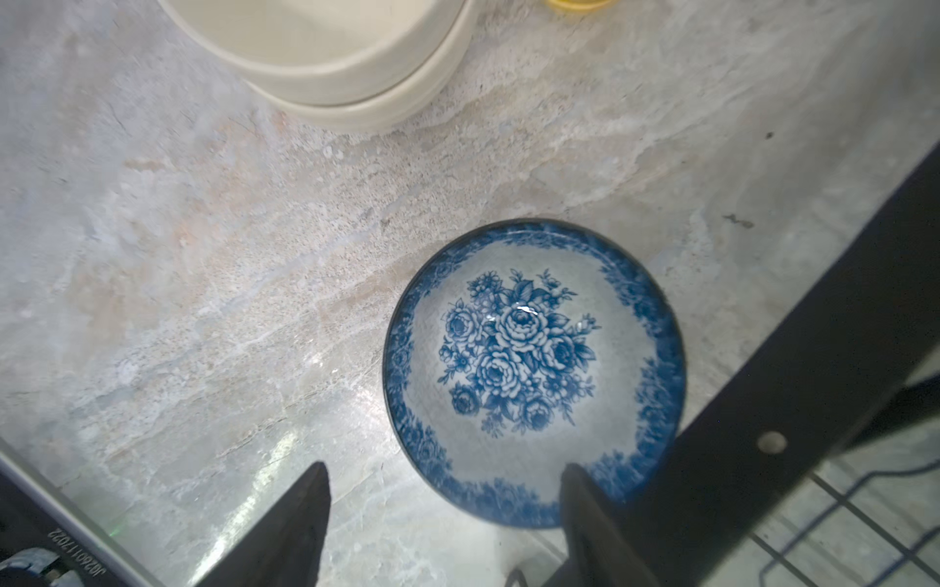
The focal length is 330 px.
Input: Exercise: find the lateral displacement from the fingertips to the blue-patterned white bowl @ (533, 365). Answer in a sentence.
Output: Relative to the jaws, the side-to-side position of the blue-patterned white bowl @ (533, 365) is 0.050m right.
Input: What forward distance along the gripper's pointing direction separates the fingertips from the blue-patterned white bowl @ (533, 365)? Answer in a sentence.
Output: The forward distance from the fingertips along the approach axis to the blue-patterned white bowl @ (533, 365) is 0.079m.
